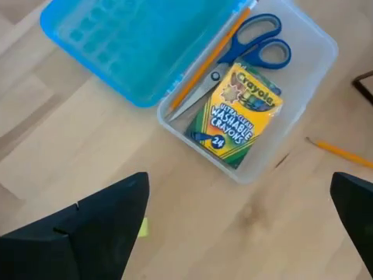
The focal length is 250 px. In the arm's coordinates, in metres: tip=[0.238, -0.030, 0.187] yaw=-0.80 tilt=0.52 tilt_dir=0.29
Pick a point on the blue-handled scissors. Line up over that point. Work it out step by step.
Blue-handled scissors: at (253, 48)
Spot straight below the gripper: (181, 177)
Gap right in the picture ≈ 0.088 m
Gap up in the picture ≈ 0.164 m
Picture right, in the arm's axes = (cos(yaw), sin(yaw)) = (cos(-0.80), sin(-0.80)) = (0.697, -0.717)
Picture up, in the arm's axes = (-sin(yaw), cos(yaw)) = (0.717, 0.697)
Move = gap right × picture right + gap up × picture up = 0.088 × (0.697, -0.717) + 0.164 × (0.717, 0.697) = (0.179, 0.051) m
Target = tip + move = (0.238, -0.030) + (0.179, 0.051) = (0.417, 0.021) m
Distance to move = √(0.179² + 0.051²) = 0.186 m
Already lined up (within 0.02 m)? 0.186 ≥ 0.02, so no
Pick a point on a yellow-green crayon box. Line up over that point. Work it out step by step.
Yellow-green crayon box: at (238, 116)
Spot straight below the gripper: (181, 177)
Gap right in the picture ≈ 0.057 m
Gap up in the picture ≈ 0.067 m
Picture right, in the arm's axes = (cos(yaw), sin(yaw)) = (cos(-0.80), sin(-0.80)) = (0.697, -0.717)
Picture up, in the arm's axes = (-sin(yaw), cos(yaw)) = (0.717, 0.697)
Move = gap right × picture right + gap up × picture up = 0.057 × (0.697, -0.717) + 0.067 × (0.717, 0.697) = (0.088, 0.006) m
Target = tip + move = (0.238, -0.030) + (0.088, 0.006) = (0.326, -0.024) m
Distance to move = √(0.088² + 0.006²) = 0.088 m
Already lined up (within 0.02 m)? 0.088 ≥ 0.02, so no
